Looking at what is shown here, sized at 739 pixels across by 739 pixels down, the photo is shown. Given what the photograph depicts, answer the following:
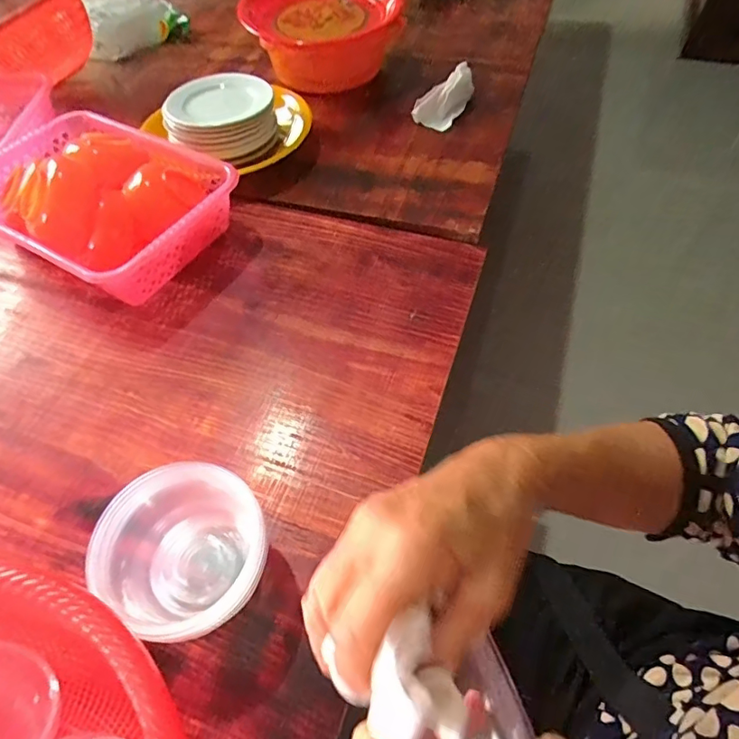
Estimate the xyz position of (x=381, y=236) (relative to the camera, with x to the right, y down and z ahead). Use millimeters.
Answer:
(15, -165, 628)

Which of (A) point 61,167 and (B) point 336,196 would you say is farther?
(B) point 336,196

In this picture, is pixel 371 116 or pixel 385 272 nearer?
pixel 385 272

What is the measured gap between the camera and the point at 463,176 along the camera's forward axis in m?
0.674

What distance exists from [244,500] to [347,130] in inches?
22.68

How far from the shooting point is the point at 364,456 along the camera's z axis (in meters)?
0.461

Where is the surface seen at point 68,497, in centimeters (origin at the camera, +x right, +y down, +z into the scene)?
(-26.9, 11.4, 45.4)

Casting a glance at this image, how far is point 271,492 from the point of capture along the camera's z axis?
45.0cm

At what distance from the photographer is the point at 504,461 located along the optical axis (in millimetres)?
235

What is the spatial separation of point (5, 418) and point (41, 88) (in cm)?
50.8

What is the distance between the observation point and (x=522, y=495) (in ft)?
0.736

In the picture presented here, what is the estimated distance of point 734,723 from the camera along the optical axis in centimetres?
23.9

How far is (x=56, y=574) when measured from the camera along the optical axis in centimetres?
41.6

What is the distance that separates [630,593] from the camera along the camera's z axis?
0.458 metres

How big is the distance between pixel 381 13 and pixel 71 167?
0.569m

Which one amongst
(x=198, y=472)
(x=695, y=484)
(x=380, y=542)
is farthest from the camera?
(x=198, y=472)

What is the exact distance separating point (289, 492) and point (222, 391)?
13.1 centimetres

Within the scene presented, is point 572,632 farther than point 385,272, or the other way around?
point 385,272

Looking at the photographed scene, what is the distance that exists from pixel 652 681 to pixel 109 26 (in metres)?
1.177

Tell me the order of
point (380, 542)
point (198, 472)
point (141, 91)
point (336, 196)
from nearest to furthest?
point (380, 542), point (198, 472), point (336, 196), point (141, 91)

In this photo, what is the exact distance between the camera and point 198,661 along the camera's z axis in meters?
0.378

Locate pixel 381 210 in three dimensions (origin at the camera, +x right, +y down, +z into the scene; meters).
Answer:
(0.016, -0.202, 0.648)

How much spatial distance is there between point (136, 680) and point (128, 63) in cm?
105.6
